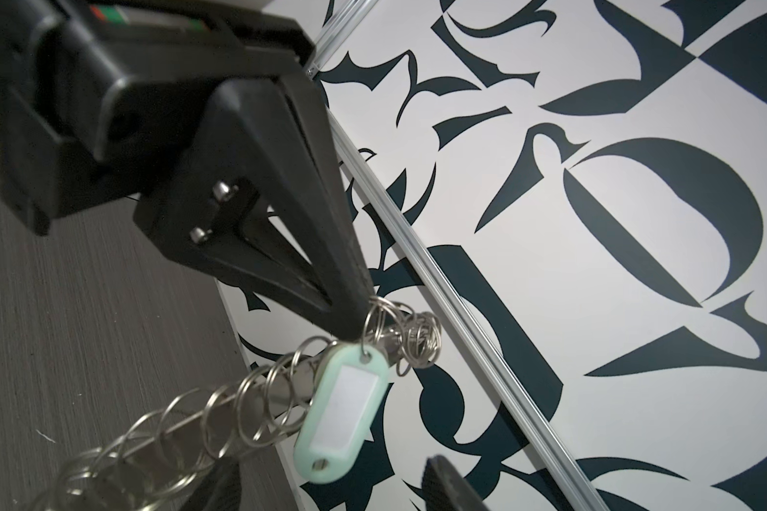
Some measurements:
[request] Measure longest side of the white label slip. Give it in inches. Use a full sentence.
[reply] Lengthwise, the white label slip comes in at around 1.2 inches.
[request] Find the depth of the mint key tag. Give it in inches. Use a full sentence.
[reply] Looking through the camera, the mint key tag is about 4.4 inches away.
